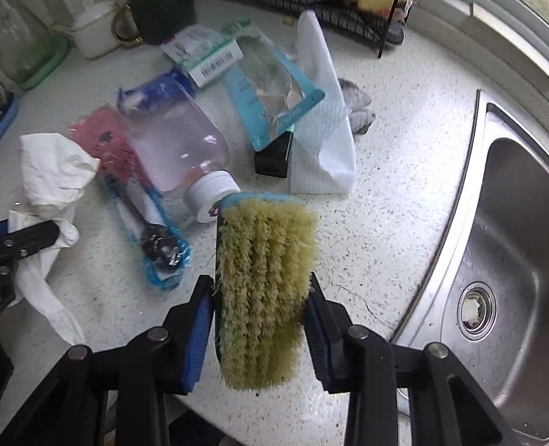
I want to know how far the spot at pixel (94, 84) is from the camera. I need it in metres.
0.317 m
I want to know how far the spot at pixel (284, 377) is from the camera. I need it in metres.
0.105 m
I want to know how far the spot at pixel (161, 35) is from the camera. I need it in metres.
0.328 m
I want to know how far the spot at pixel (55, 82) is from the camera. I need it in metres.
0.322 m
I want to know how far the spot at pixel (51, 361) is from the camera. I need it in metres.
0.193 m
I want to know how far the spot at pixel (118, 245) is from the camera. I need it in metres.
0.243 m
